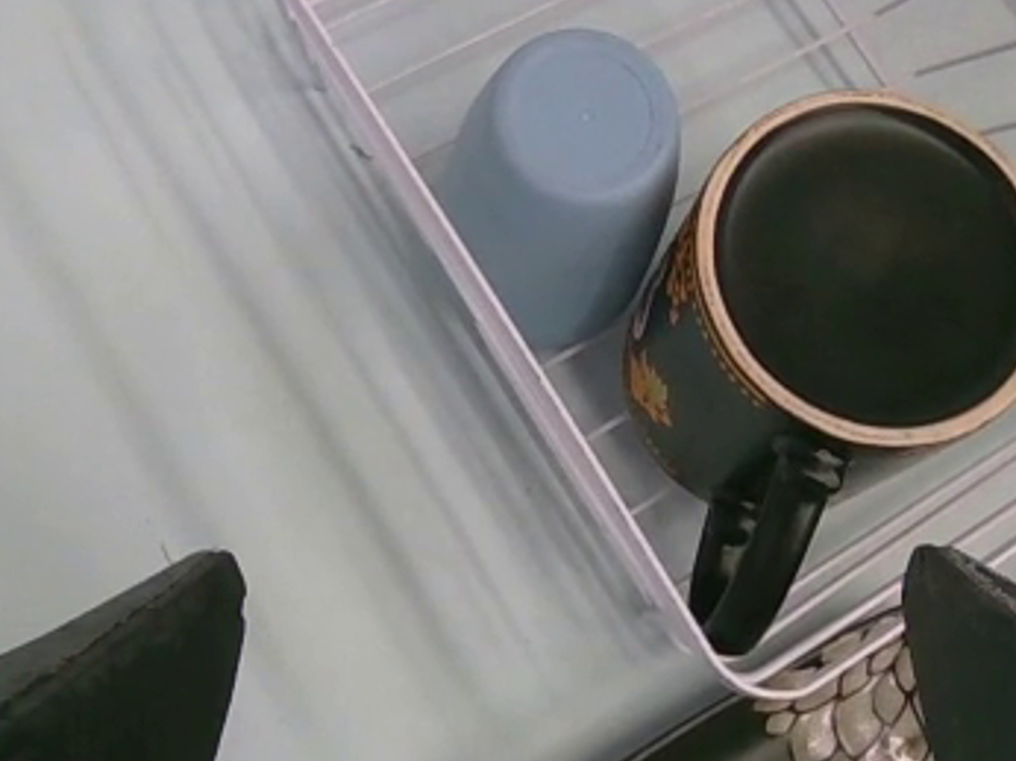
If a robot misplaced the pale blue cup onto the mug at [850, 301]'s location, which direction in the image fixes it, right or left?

left

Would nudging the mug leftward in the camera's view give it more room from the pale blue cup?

no

